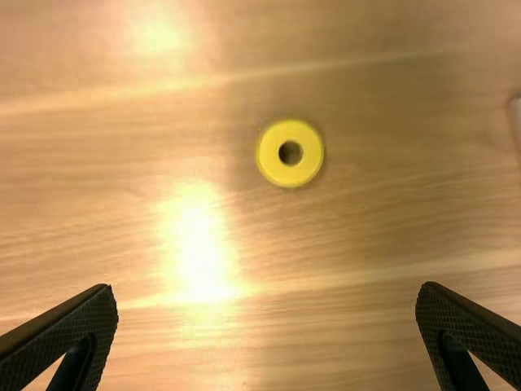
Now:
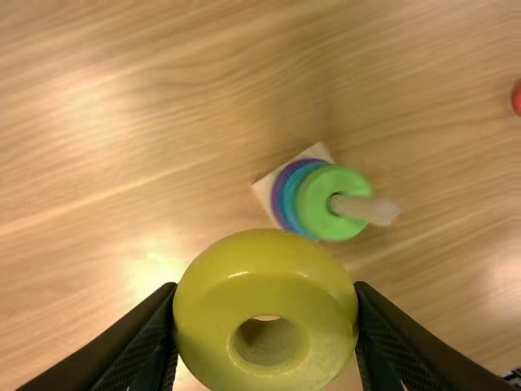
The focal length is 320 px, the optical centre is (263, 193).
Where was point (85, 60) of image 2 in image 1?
out of view
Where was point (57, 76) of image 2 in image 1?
out of view
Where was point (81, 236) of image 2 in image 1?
[263, 117]
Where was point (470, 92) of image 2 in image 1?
out of view
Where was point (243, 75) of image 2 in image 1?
out of view
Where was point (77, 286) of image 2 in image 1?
[241, 183]
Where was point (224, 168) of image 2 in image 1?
[479, 66]
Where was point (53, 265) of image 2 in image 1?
[216, 148]
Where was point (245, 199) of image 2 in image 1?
[492, 118]
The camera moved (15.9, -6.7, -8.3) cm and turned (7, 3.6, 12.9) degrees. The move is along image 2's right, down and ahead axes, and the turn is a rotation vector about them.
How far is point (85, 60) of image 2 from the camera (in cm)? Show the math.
Same point in image 1: out of view, so can't triangulate
Depth by eye ≈ 31.1 cm
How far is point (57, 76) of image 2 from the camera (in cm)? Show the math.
Same point in image 1: out of view, so can't triangulate
Depth by eye ≈ 30.9 cm
